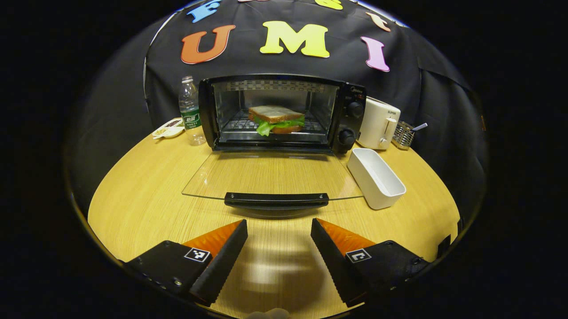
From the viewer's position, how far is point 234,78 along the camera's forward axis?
19.6 cm

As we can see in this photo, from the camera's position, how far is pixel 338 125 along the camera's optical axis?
264 millimetres

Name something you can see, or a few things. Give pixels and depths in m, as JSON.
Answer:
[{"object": "oven", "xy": [350, 119], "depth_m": 0.254}, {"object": "sandwich", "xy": [276, 118], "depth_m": 0.270}]

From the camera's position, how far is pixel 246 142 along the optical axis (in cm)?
29.6

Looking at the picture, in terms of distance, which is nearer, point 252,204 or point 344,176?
point 252,204

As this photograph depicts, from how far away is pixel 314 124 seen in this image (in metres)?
0.345

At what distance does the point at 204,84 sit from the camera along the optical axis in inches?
7.62

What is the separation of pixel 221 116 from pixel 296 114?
168mm

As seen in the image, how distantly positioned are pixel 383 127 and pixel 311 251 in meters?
0.366

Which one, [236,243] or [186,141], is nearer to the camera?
[236,243]

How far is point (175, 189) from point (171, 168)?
0.276ft

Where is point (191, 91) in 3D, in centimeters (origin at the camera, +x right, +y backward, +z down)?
(-22.2, -25.2, -20.3)

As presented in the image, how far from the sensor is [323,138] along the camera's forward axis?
302mm

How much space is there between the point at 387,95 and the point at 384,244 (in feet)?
2.906

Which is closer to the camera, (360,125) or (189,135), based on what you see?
(360,125)

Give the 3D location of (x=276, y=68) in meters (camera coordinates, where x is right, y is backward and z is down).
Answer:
(-0.024, -0.504, -0.489)

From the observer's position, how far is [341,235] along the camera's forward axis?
0.099m

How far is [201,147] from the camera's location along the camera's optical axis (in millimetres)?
330
